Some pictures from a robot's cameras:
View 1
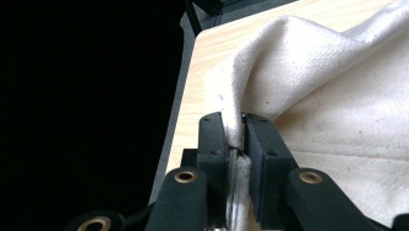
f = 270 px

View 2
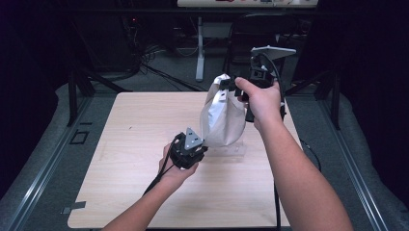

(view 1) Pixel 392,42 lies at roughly 5.2 inches from the camera.
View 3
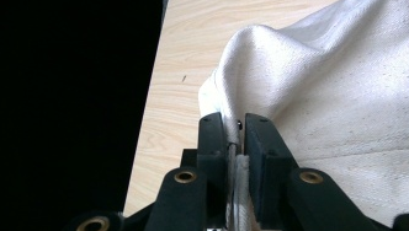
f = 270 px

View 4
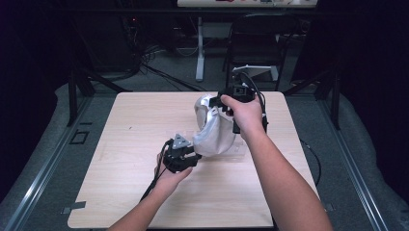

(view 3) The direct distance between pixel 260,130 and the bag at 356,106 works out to 3.3 inches.
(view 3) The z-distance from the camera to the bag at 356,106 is 5.7 inches.
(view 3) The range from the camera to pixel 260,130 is 3.6 inches.
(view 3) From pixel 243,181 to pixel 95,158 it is 49.1 inches.
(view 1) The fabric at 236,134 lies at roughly 3.9 inches from the camera.
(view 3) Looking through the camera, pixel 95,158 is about 48.0 inches away.
